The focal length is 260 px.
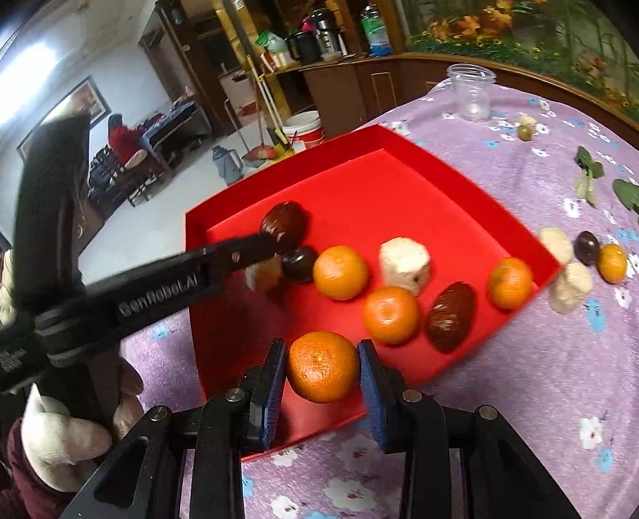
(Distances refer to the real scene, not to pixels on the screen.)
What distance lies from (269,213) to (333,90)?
4.862 ft

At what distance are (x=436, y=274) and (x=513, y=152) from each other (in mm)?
231

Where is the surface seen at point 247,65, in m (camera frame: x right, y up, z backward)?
(-0.569, 1.564, -1.586)

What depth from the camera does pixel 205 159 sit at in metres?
2.792

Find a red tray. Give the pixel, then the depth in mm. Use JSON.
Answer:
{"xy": [408, 164], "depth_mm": 246}

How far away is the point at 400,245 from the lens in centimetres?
16.4

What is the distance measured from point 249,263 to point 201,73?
375.2 centimetres

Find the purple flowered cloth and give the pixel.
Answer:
(575,366)

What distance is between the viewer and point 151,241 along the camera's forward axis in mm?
1927

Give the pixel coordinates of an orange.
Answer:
[612, 261]

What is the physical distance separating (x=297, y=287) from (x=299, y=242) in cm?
4.1

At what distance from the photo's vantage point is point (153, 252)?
179.7 cm

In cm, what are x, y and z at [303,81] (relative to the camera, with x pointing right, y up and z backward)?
(-12.6, 145.1, -173.8)

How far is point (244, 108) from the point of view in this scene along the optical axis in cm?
359.4

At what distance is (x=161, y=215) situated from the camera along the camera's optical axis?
2200 mm

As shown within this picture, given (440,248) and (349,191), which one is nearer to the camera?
(440,248)

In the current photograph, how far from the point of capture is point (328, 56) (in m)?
1.162

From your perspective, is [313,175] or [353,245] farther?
[313,175]

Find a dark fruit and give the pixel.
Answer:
(586, 247)

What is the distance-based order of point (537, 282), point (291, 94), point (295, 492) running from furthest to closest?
point (291, 94)
point (537, 282)
point (295, 492)

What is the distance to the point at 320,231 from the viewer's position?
0.727ft
